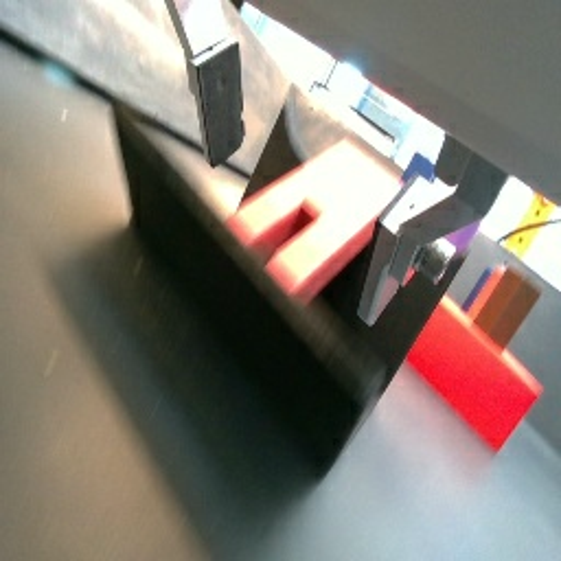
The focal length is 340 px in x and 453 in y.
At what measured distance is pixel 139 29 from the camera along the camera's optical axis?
13.11 inches

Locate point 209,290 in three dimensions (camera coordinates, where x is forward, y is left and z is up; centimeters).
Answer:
(12.3, 2.3, -0.3)

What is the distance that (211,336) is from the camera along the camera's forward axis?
133mm

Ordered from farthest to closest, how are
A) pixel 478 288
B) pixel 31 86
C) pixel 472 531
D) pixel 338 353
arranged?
pixel 478 288 > pixel 31 86 > pixel 472 531 > pixel 338 353

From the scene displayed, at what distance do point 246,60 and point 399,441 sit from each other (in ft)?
1.59

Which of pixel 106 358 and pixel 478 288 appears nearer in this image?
pixel 106 358

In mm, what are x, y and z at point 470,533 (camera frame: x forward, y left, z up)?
(148, -86, -83)

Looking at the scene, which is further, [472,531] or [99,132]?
[99,132]

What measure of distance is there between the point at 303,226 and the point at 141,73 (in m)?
0.26

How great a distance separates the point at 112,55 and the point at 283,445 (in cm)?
30.7

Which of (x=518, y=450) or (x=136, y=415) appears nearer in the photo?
(x=136, y=415)

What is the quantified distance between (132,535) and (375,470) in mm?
102

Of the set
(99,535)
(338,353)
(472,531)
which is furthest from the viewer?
(472,531)

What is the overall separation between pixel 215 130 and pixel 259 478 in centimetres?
11.3

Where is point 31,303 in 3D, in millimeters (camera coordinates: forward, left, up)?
(89, 64, -5)

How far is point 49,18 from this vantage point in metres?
0.26

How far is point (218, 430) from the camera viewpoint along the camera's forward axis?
9.9 cm

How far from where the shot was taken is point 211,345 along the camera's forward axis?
0.420 feet

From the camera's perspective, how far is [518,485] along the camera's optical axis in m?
0.25

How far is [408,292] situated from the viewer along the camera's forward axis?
0.17m

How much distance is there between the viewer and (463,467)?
20.2 cm

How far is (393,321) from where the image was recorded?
173 mm
